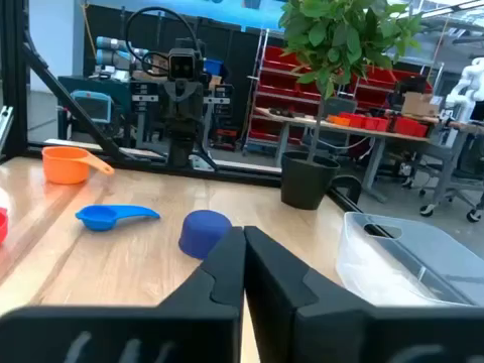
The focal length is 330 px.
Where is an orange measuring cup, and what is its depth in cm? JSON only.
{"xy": [68, 160], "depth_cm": 57.2}
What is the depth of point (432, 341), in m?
0.036
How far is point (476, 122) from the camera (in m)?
2.931
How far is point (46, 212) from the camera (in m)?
0.483
